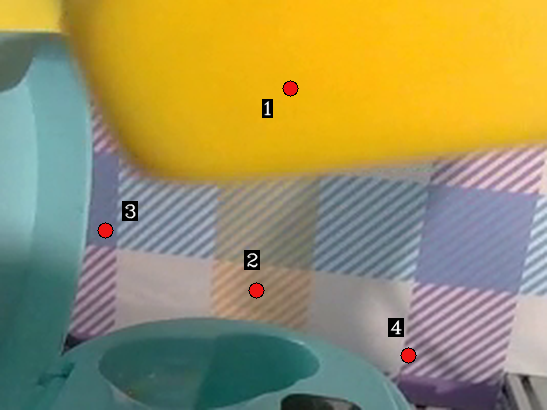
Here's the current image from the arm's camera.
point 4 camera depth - 723 millimeters.
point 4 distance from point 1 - 698 millimeters.
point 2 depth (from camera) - 717 millimeters.
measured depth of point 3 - 712 millimeters.
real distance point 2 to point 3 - 145 millimeters.
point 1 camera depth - 50 millimeters.
